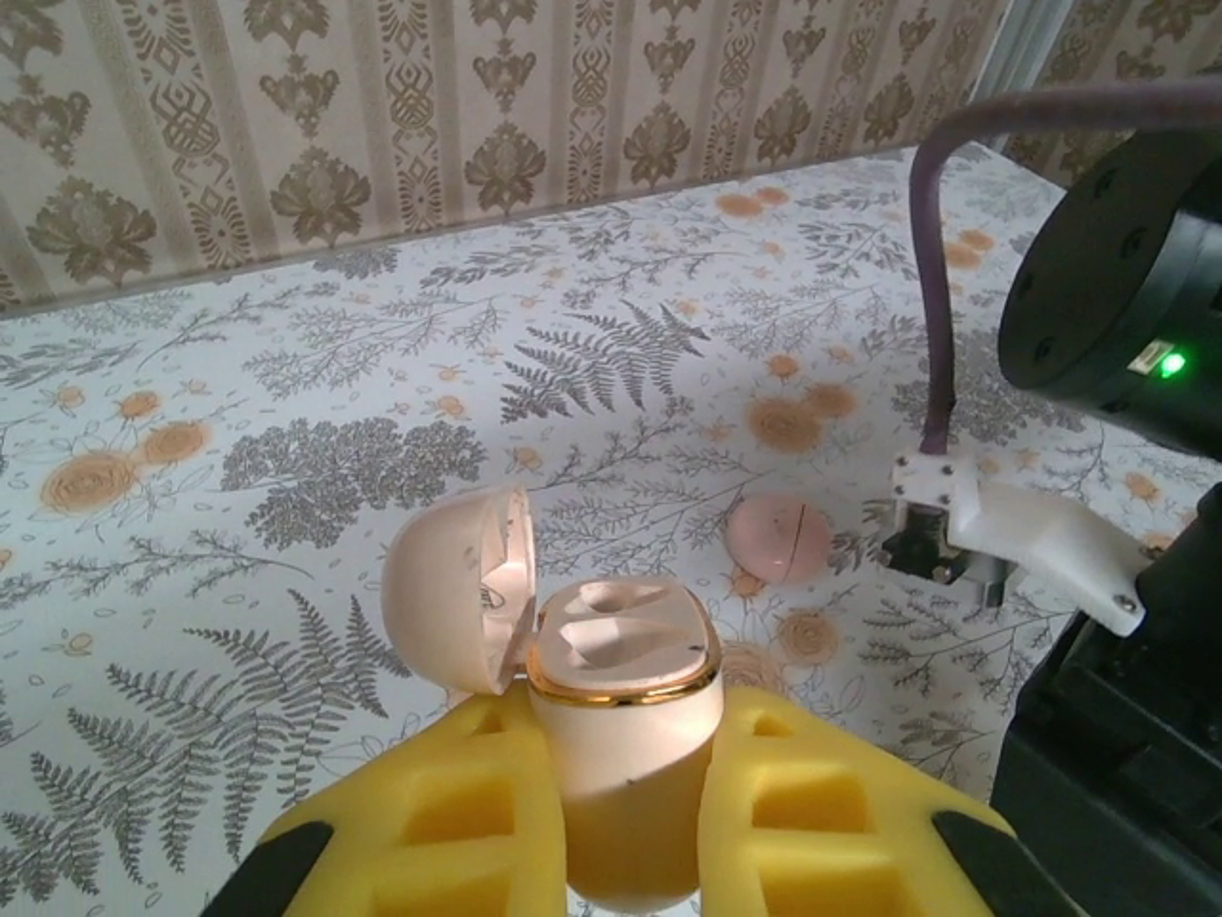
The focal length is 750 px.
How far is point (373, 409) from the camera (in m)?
0.417
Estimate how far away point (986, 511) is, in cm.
22.4
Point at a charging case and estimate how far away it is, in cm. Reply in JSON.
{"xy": [621, 669], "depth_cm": 7.8}
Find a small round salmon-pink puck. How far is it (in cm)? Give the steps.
Pixel: (779, 537)
Opposite edges: (726, 538), (831, 538)
Size in the image = 831 - 726 = 105 px
True size ≈ 5.2 cm
Distance = focal length * true size / size in the image = 750 * 5.2 / 105 = 37.1 cm
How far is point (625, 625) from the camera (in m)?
0.088
